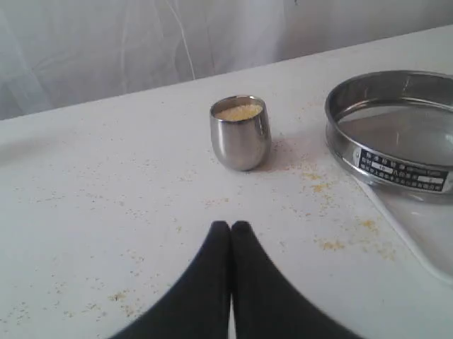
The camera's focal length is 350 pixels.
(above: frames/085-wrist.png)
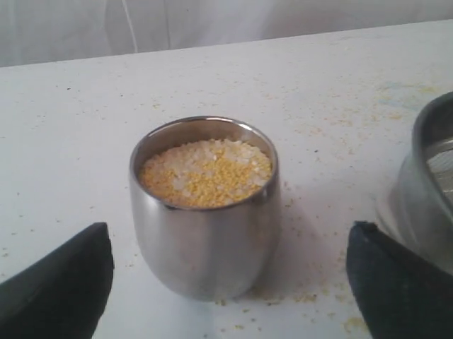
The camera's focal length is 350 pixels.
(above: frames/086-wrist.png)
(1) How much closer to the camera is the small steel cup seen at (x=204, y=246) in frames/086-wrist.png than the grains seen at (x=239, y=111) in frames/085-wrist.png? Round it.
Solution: 0.28 m
